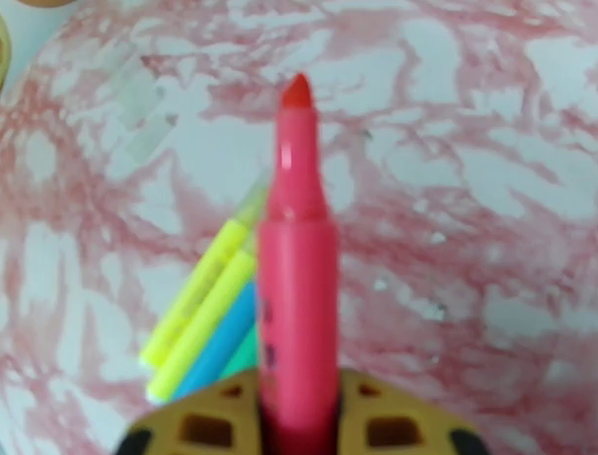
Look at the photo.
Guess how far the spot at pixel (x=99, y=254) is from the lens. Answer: approx. 10.2 inches
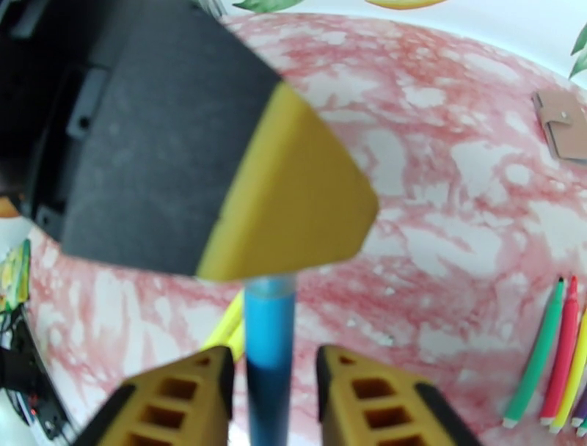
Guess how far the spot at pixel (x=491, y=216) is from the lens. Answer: approx. 8.2 inches
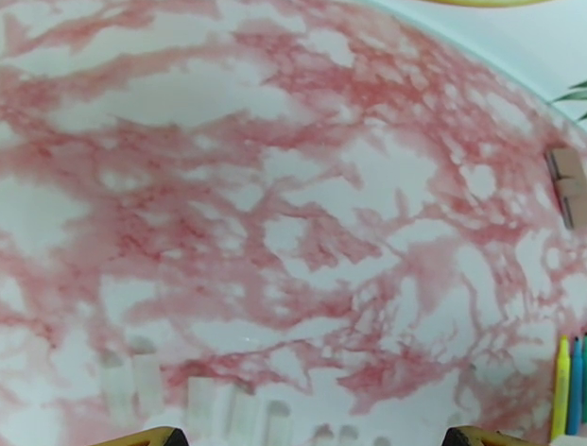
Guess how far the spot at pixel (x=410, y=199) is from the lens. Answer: approx. 12.5 inches
